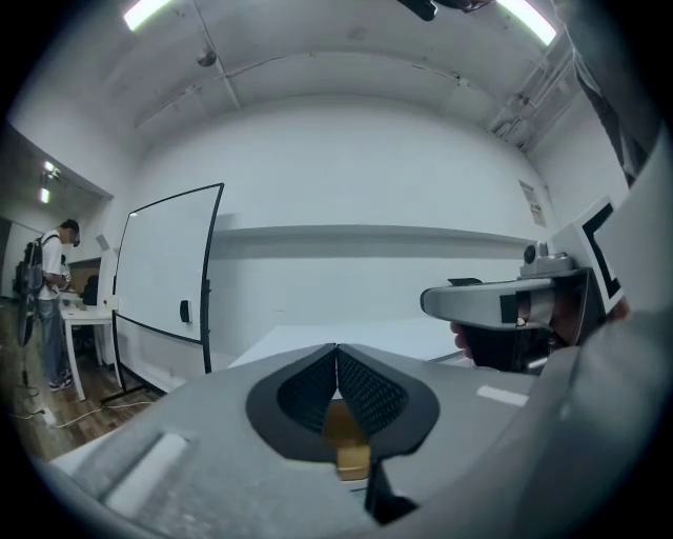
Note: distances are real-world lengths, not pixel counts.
The direct distance between the spot at (442, 181) and the spot at (435, 274) works out to 72.3 cm.
The offset in depth of the spot at (320, 121) relative to the spot at (202, 193) is 34.6 cm.
Seen from the camera, the spot at (232, 292) lies at a depth of 97.8 cm.
distance from the spot at (320, 121) to the spot at (202, 193) is roughly 113.1 cm
